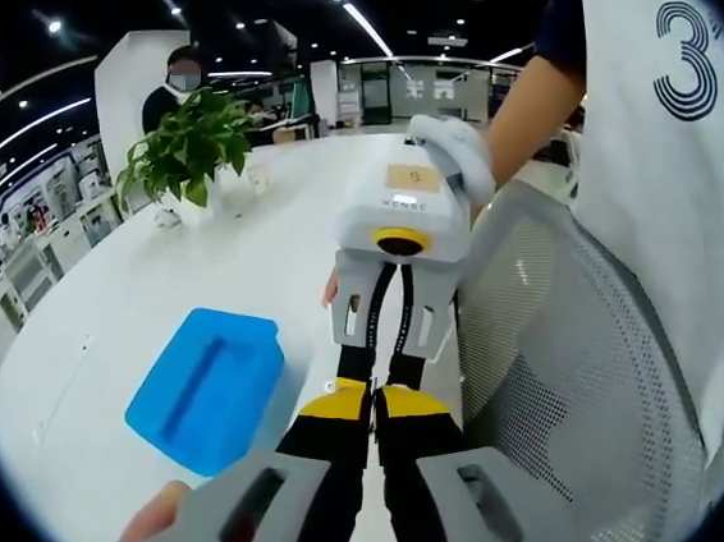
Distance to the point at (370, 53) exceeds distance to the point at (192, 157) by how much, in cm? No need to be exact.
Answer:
408 cm
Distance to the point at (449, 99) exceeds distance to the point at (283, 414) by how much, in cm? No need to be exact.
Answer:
457 cm
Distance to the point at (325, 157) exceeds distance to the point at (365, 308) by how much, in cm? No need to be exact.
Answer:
88 cm
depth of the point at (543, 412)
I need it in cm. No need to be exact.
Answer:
18 cm
